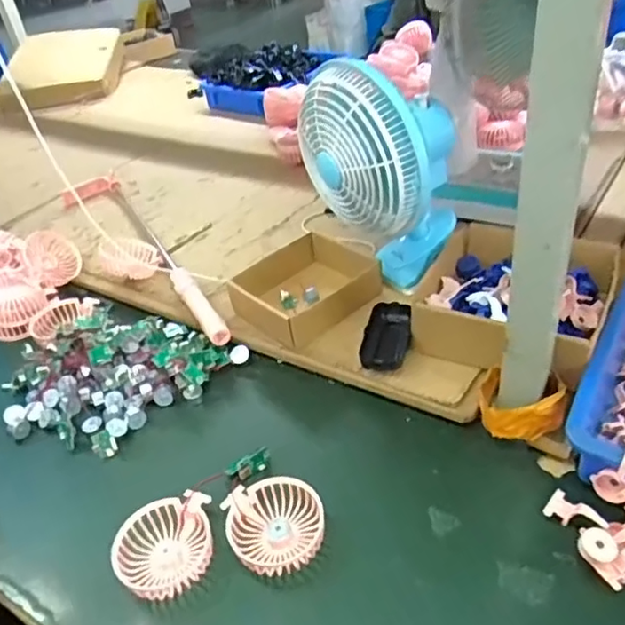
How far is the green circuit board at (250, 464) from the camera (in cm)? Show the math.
Edge pixels: (226, 476), (269, 454)
Real size ~ 5.0 cm
Size in pixels = sqrt((269 - 226)**2 + (476 - 454)**2) = 48 px
Focal length ~ 590 px
Distance from the camera = focal length * real size / size in pixels = 590 * 5.0 / 48 = 61.5 cm
